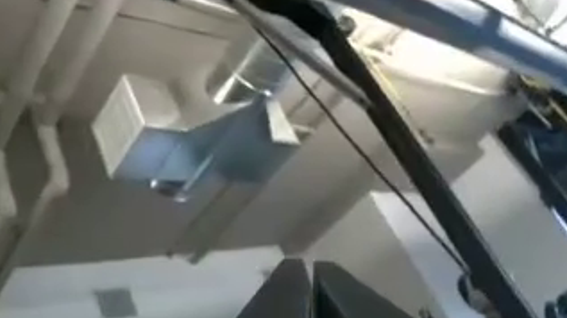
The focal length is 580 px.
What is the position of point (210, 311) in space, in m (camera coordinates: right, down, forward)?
(-0.555, 1.152, 4.341)

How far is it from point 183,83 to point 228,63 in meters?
0.246

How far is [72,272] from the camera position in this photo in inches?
147.43

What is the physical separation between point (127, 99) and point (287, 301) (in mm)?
2778

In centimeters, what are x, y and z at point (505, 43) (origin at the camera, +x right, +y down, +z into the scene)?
(97.3, -50.5, 261.6)

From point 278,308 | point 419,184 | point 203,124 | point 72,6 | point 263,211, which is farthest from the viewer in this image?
point 263,211

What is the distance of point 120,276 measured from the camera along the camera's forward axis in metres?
3.972

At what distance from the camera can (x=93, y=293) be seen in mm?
3771

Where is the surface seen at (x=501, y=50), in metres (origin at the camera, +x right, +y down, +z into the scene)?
(0.974, -0.482, 2.661)

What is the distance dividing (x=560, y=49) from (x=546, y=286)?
1.760m

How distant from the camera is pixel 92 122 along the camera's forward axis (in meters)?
2.816

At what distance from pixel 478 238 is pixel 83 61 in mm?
2090

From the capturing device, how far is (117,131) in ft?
9.223

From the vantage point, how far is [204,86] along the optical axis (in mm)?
2914

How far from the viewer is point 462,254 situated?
33.87 inches

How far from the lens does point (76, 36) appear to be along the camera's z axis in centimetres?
243.3

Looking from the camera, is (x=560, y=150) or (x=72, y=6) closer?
(x=72, y=6)

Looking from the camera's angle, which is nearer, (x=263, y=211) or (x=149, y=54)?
(x=149, y=54)

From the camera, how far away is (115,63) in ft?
8.575

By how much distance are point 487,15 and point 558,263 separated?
92.83 inches

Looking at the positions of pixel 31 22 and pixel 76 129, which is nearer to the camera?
pixel 31 22

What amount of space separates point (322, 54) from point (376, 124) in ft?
0.607

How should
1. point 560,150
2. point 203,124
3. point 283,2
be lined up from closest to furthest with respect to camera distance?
point 283,2 < point 560,150 < point 203,124
